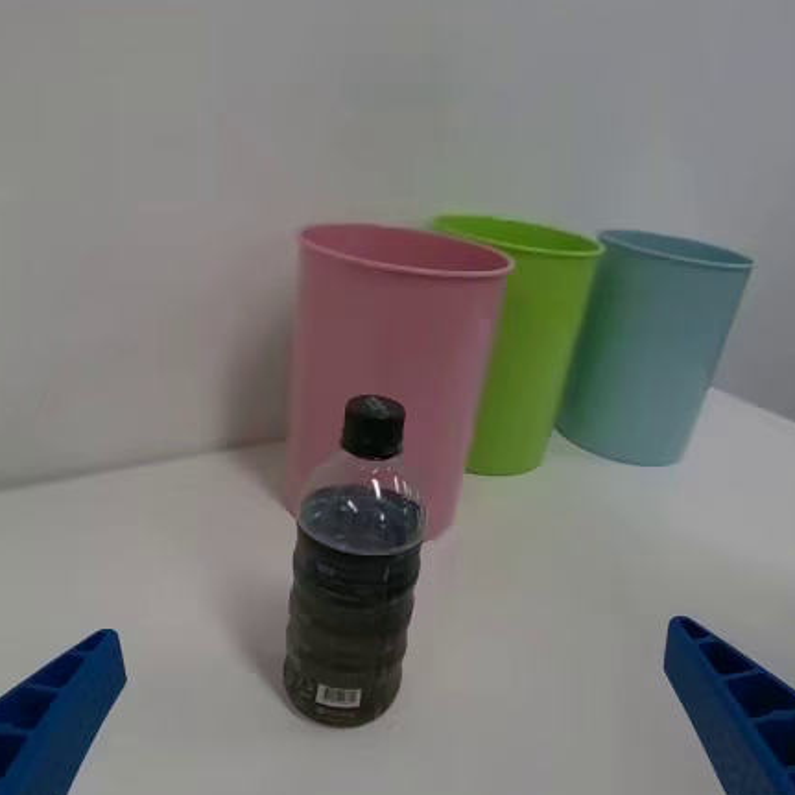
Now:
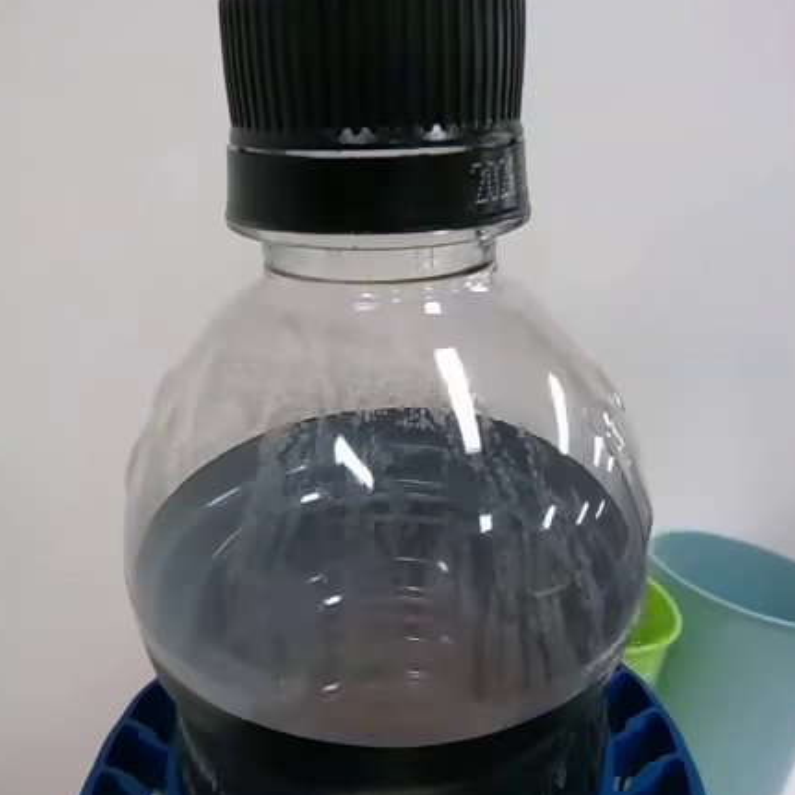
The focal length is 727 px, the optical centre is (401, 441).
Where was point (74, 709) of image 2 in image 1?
[185, 285]
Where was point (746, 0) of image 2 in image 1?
out of view
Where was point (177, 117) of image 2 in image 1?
out of view
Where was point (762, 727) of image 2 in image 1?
[674, 351]
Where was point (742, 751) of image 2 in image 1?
[659, 371]
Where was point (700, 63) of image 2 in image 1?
out of view
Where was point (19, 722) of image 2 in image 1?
[152, 285]
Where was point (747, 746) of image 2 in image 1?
[663, 366]
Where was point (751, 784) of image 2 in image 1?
[668, 400]
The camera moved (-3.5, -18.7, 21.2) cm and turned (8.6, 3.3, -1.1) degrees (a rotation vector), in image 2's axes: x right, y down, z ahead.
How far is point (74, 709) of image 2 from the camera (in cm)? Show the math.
Same point in image 1: (185, 285)
Lens distortion: small
Without the rotation = (185, 285) rotated by (-8.6, -3.3, 1.1) degrees = (146, 390)
Shift in y = 390 - 709 = -319 px
Pixels from centre = 390 - 441 = -51 px
Depth = (focal length · move down - pixels from centre · move ahead) / shift = (727 · (-18.7) - (-51) · 21.2) / (-319) = (-13594.9 - (-1081.2)) / (-319) = -12513.7 / (-319) = 39.2 cm
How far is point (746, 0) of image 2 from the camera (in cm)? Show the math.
Same point in image 1: out of view, so can't triangulate
Depth ≈ 53.0 cm
